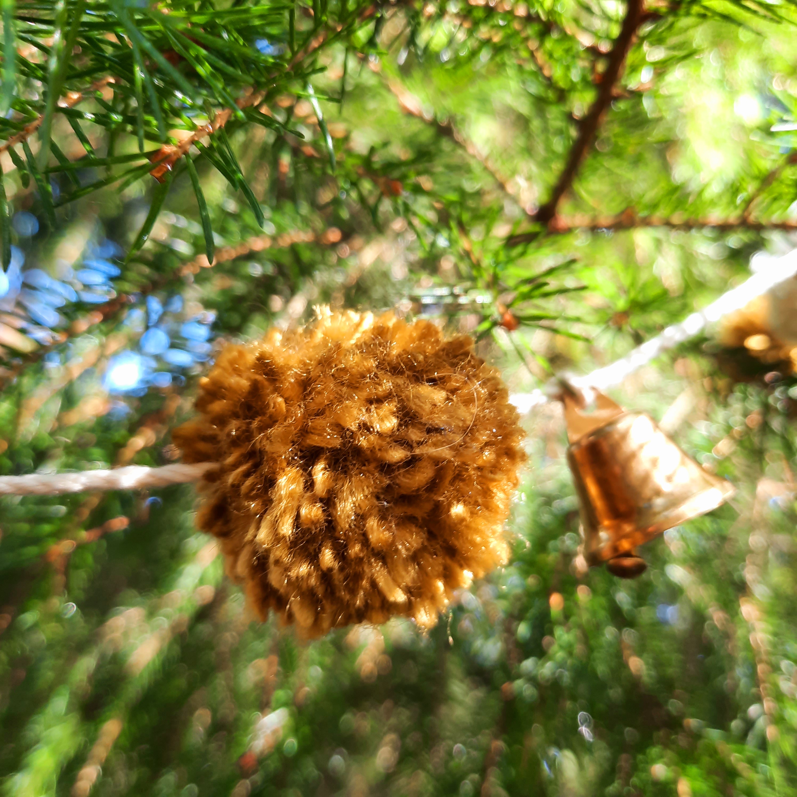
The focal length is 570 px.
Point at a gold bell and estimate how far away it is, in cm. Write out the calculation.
Pixel: (630, 481)
Edges: (568, 390), (657, 534)
Apparent size = √((657 − 568)² + (534 − 390)²) = 169 px
True size ≈ 2.3 cm
Depth = focal length × true size / apparent size = 570 × 2.3 / 169 = 7.8 cm
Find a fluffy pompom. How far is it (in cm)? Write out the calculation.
Pixel: (355, 468)
Edges: (183, 454), (516, 483)
Apparent size = √((516 − 183)² + (483 − 454)²) = 334 px
True size ≈ 3.7 cm
Depth = focal length × true size / apparent size = 570 × 3.7 / 334 = 6.3 cm
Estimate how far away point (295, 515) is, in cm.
5.9
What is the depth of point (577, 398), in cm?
8.4
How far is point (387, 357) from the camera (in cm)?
6.5
